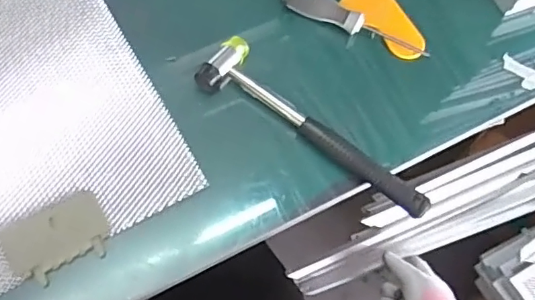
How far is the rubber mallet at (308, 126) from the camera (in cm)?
49.1
